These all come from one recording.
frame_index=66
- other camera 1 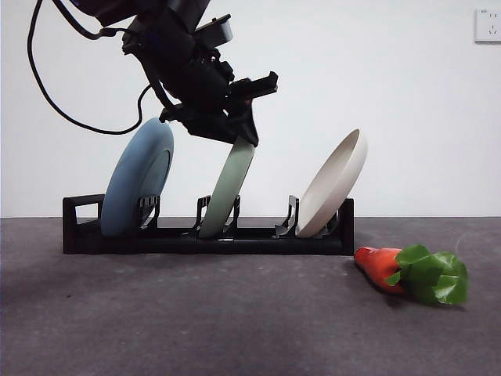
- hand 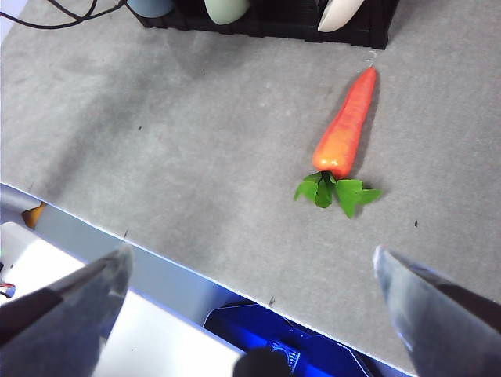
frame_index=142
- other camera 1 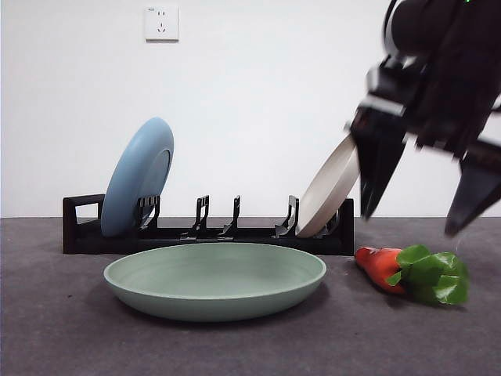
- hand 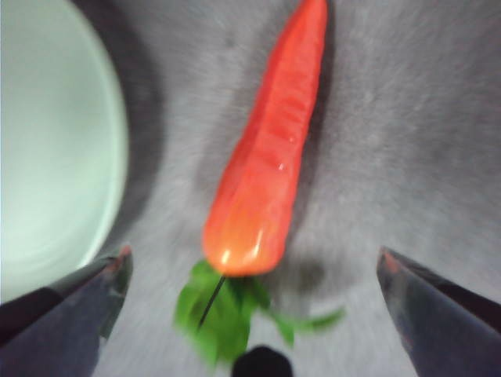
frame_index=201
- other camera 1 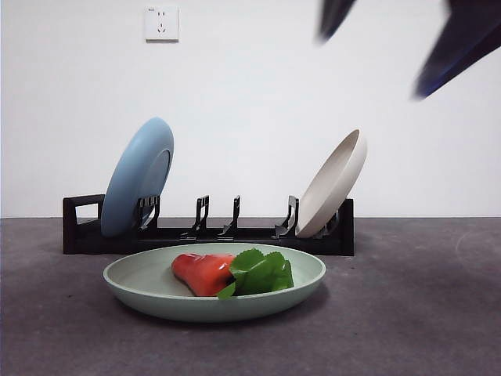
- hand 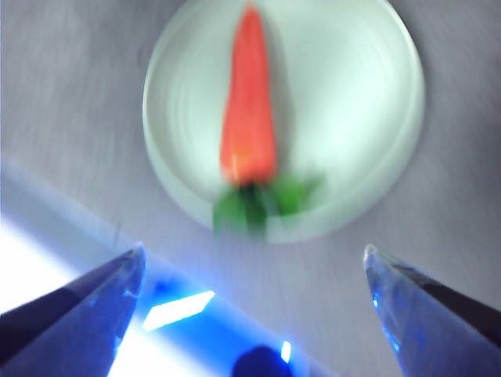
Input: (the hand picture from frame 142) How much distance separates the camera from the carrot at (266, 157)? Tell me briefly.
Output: 6.6 in or so.
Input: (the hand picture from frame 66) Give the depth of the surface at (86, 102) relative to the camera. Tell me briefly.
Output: Approximately 23.4 in.
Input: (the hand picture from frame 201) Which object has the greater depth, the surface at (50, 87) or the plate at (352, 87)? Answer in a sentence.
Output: The surface at (50, 87) is the farther one.
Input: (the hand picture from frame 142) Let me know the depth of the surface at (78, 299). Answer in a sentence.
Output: That's 3.8 in.
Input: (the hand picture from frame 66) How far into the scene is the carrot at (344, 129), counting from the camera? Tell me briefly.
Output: 14.6 in from the camera.
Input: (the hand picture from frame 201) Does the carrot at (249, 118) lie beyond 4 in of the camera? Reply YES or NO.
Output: YES.
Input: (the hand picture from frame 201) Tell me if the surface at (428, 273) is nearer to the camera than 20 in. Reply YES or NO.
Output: YES.
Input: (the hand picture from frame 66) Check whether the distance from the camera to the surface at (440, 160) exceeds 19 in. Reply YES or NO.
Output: NO.
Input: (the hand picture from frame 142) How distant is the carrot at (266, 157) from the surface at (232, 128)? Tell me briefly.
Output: roughly 1.7 in
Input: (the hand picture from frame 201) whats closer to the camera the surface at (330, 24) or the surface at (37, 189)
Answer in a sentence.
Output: The surface at (330, 24) is nearer the lens.
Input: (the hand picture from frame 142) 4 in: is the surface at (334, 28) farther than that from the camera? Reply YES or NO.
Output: YES.
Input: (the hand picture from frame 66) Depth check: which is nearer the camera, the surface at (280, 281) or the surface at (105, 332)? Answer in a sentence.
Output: The surface at (105, 332) is nearer.
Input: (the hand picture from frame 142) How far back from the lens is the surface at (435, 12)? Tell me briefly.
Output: Maybe 6.9 in.
